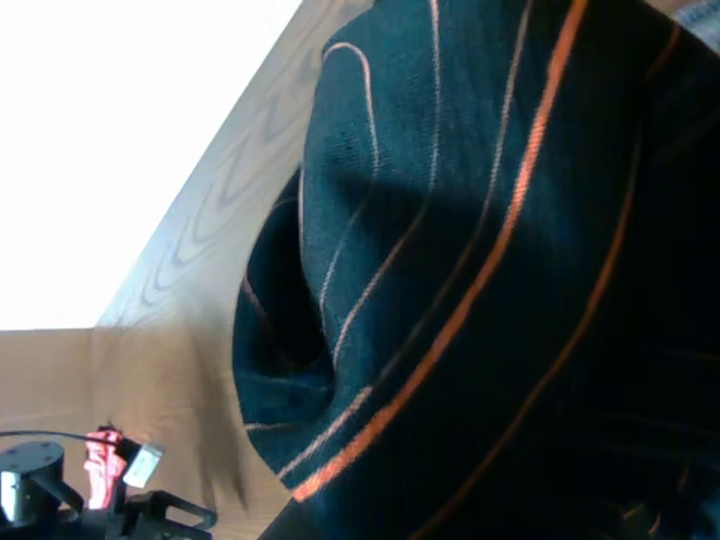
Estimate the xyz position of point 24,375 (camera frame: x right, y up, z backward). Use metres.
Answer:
(-0.818, -0.260, -1.261)

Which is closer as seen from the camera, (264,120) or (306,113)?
(306,113)

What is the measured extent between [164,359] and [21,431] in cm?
62.7

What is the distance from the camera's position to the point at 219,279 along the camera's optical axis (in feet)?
2.11

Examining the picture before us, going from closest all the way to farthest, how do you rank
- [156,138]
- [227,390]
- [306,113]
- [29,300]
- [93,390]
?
[306,113]
[227,390]
[156,138]
[29,300]
[93,390]

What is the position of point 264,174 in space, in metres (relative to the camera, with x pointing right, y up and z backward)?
(-0.104, 0.106, -0.552)

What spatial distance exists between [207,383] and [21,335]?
0.90 m

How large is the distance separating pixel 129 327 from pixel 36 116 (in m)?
0.52

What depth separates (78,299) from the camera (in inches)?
45.17

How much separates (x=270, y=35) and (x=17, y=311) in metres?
0.97

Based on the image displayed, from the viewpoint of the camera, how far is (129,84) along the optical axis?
0.57 m

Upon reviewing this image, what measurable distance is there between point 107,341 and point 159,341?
0.42 meters

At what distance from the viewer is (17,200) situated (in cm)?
74.3

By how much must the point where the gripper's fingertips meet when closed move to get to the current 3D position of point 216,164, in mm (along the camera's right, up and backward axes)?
(-199, 177, -577)

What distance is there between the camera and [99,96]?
58.5 centimetres

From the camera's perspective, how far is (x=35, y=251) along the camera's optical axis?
0.90 metres

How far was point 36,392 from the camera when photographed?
1.26 metres

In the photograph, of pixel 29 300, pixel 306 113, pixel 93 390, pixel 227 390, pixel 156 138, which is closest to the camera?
pixel 306 113

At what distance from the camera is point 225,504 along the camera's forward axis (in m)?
0.60

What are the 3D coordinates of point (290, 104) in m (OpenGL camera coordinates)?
(-0.071, 0.173, -0.513)

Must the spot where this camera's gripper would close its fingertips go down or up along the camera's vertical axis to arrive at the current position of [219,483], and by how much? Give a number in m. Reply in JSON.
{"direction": "down", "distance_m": 0.229}

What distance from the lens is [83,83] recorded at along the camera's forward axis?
0.56 metres

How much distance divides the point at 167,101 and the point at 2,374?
999mm

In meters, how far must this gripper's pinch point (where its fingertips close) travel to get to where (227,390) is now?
0.55

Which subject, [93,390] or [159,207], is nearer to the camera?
[159,207]

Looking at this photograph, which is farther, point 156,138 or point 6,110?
point 156,138
